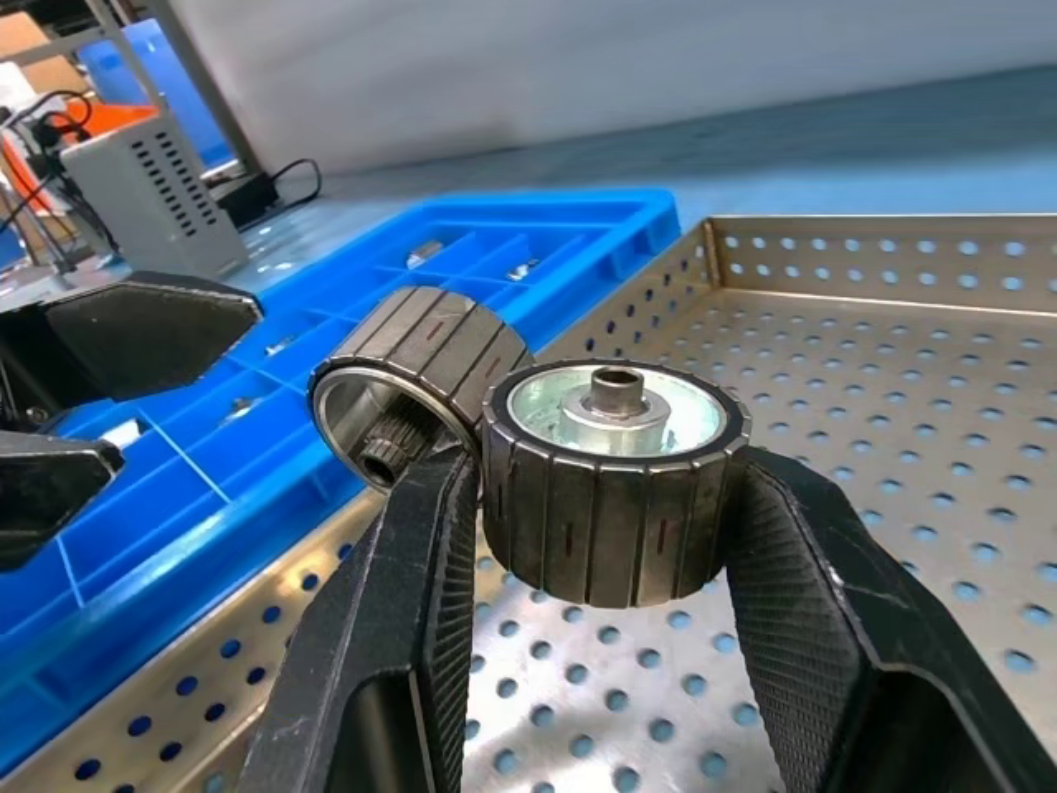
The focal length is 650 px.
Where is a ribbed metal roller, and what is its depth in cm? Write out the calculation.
Pixel: (615, 466)
Opposite edges: (485, 468), (731, 497)
Size in the image = sqrt((731 - 485)**2 + (497 - 468)**2) = 248 px
Actual size ~ 3.2 cm
Depth = focal length * actual size / size in the image = 650 * 3.2 / 248 = 8.4 cm
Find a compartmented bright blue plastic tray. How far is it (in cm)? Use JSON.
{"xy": [119, 587], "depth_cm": 18.7}
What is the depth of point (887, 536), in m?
0.19
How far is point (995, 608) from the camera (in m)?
0.16
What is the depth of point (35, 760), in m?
0.17
